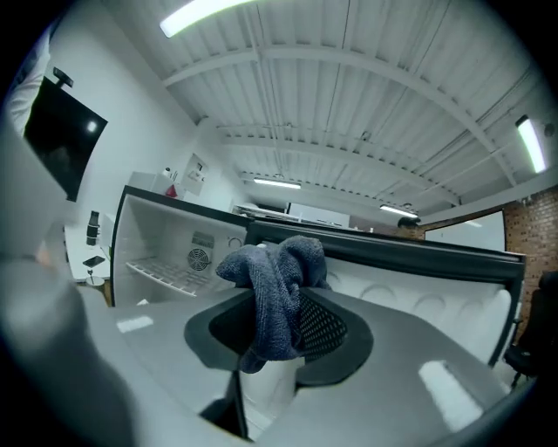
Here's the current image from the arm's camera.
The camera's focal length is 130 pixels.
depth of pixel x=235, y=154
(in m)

Pixel x=235, y=154 sits about 2.925m away.

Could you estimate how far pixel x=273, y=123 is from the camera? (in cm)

Maybe 185.2cm.

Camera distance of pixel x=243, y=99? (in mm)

Its depth is about 1470mm.

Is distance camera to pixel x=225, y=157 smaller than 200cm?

No.

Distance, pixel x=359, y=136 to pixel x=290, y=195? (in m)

About 2.411m apart.

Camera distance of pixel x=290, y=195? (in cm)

I'd say 378.9cm.

